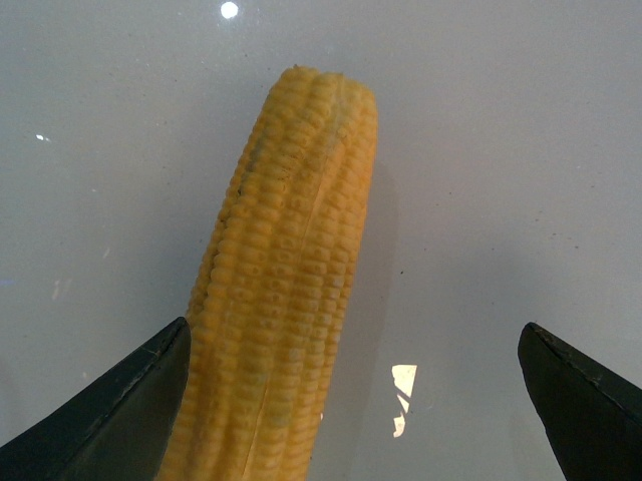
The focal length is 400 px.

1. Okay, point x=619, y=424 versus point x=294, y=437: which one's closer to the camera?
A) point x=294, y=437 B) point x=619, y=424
B
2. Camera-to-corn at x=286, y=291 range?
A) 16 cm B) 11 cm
B
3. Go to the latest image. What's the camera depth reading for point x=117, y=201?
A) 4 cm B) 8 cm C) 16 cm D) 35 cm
C
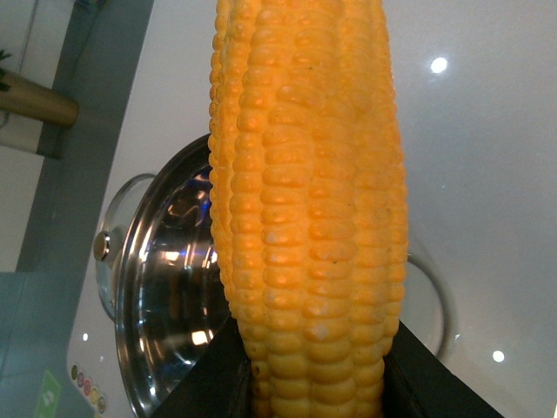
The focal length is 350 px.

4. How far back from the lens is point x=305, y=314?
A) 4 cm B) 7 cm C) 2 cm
B
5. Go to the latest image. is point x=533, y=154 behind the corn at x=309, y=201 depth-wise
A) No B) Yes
B
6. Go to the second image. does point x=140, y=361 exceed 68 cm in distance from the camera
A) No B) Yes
A
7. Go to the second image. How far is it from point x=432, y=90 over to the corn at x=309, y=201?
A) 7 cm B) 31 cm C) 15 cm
B
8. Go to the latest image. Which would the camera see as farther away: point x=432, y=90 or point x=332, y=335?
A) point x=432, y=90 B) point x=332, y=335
A
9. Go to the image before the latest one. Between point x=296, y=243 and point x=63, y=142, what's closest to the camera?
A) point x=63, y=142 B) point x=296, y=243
B
